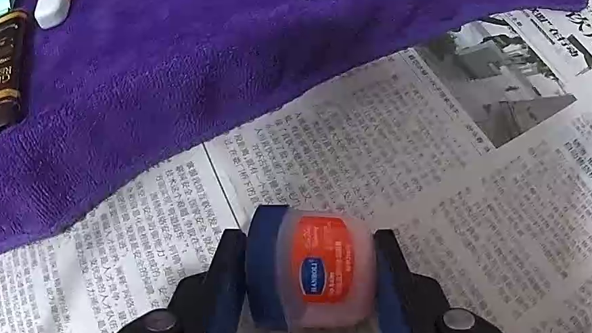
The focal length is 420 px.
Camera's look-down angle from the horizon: 60°
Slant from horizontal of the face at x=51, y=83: 2°
